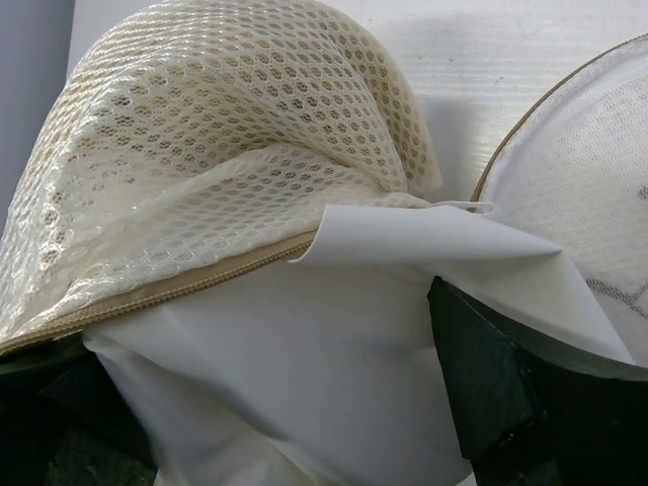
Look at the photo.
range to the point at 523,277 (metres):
0.115
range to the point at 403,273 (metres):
0.117
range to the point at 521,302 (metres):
0.114
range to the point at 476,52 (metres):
0.181
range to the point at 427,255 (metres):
0.105
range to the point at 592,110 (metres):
0.155
